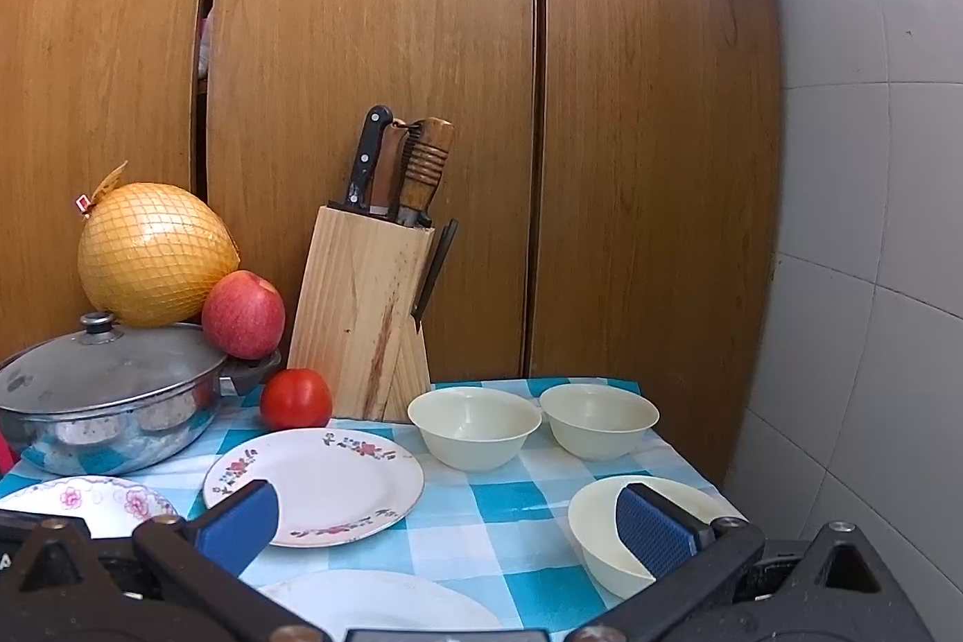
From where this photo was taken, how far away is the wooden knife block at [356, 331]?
50.4 cm
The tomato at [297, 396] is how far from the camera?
46.6 cm
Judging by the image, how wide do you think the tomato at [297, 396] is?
6.9 cm
